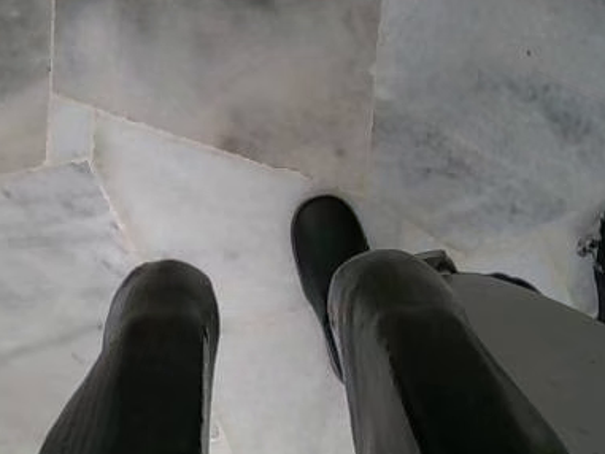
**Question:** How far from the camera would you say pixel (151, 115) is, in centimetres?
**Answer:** 62.6cm.

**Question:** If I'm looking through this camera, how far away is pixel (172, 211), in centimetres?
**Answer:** 63.8cm.

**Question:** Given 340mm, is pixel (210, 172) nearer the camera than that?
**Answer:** Nope.

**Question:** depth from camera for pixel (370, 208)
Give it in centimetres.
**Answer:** 64.5cm.

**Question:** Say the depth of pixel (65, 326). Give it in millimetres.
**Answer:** 650mm.

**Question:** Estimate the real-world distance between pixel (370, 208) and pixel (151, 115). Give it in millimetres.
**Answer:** 234mm.

